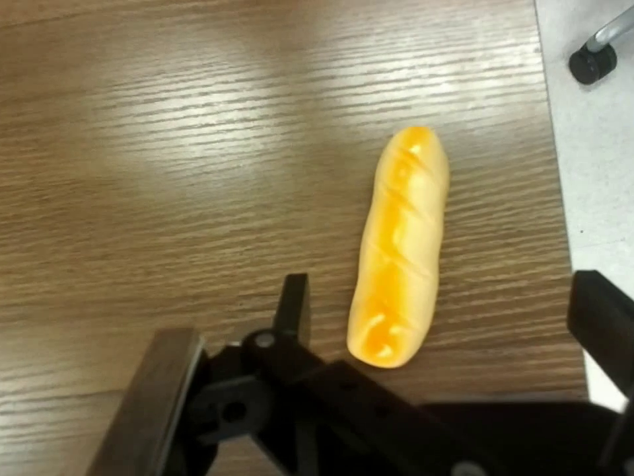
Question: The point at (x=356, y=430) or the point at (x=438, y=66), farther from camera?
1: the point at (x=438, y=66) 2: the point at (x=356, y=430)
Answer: 1

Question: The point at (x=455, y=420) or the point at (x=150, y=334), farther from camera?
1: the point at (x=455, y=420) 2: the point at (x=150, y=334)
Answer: 2

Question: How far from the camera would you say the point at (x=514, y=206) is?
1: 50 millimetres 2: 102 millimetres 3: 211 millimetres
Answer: 3

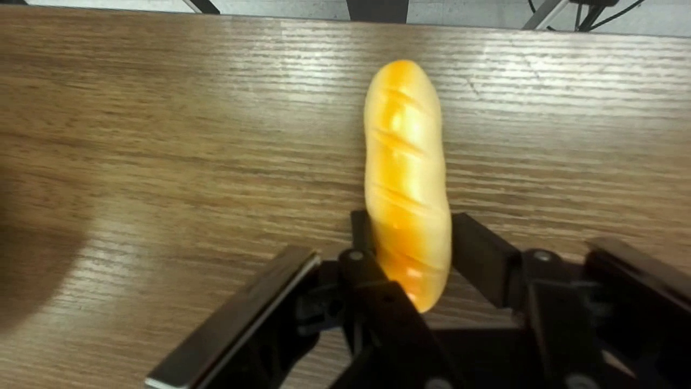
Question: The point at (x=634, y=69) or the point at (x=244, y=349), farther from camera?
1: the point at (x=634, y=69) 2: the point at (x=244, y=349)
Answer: 1

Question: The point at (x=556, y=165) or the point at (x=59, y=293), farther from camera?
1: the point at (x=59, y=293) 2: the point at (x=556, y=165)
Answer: 1

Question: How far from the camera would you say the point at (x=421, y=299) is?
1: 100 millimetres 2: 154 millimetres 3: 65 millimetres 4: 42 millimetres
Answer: 2

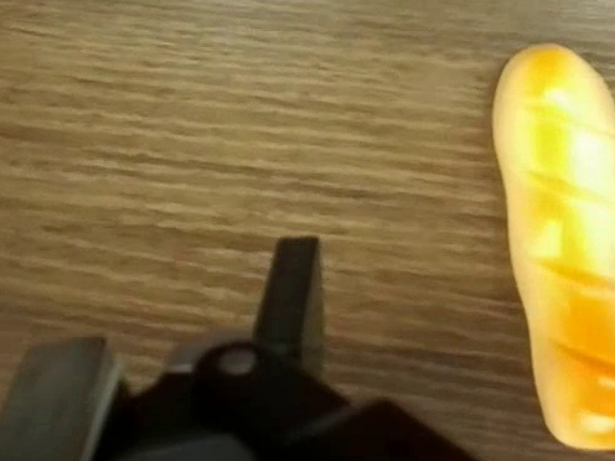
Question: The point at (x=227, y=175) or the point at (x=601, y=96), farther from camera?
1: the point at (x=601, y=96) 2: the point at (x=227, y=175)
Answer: 2

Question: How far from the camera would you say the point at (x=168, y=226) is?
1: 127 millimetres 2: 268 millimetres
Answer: 2

